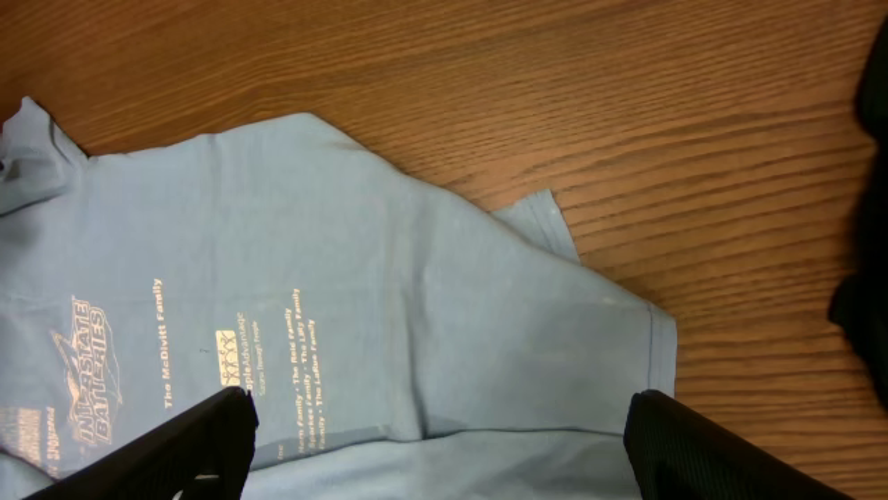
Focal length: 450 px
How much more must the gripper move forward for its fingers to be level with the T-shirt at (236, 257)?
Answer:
Along the gripper's pointing direction, the T-shirt at (236, 257) lies ahead of the fingertips by 23.1 cm.
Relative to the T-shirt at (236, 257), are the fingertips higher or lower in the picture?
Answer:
In the picture, the fingertips appear lower than the T-shirt at (236, 257).
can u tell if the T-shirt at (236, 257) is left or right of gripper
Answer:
Relative to my fingers, the T-shirt at (236, 257) is on my left.
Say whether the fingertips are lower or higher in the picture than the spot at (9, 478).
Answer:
The fingertips are higher in the picture.
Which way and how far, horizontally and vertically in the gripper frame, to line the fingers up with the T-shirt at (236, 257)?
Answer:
In gripper coordinates, pointing the fingers straight at the T-shirt at (236, 257) calls for a shift of 15.5 cm to the left and 7.6 cm down.
